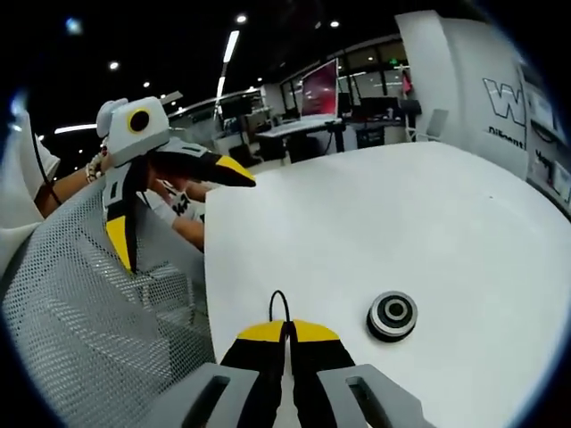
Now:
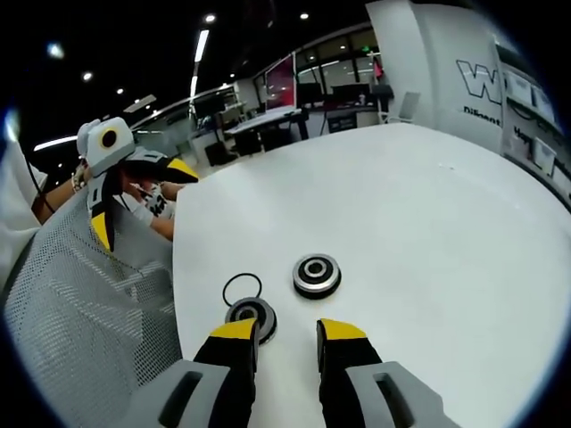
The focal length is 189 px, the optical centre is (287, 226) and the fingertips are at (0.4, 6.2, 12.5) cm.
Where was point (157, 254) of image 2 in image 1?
[184, 265]
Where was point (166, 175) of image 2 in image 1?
[212, 174]
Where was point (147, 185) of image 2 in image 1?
[180, 184]
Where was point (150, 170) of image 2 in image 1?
[189, 166]
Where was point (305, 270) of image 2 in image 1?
[386, 311]
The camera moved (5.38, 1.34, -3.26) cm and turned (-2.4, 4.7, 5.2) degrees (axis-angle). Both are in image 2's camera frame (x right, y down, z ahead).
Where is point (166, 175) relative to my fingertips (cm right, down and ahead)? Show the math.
In image 1: (212, 174)
Lens distortion: too large to triangulate
Estimated depth: about 19.8 cm
Right of the camera: about -15.4 cm
Down from the camera: about -6.5 cm
Offset = (right, down, depth) - fingertips = (-15.4, -6.5, 19.8) - (0.4, 6.2, 12.5) = (-15.8, -12.7, 7.3) cm
Between the fingers? no
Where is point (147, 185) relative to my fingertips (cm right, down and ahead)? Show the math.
In image 1: (180, 184)
Lens distortion: too large to triangulate
Estimated depth: about 22.4 cm
Right of the camera: about -21.2 cm
Down from the camera: about -6.1 cm
Offset = (right, down, depth) - fingertips = (-21.2, -6.1, 22.4) - (0.4, 6.2, 12.5) = (-21.6, -12.3, 9.9) cm
Between the fingers? no
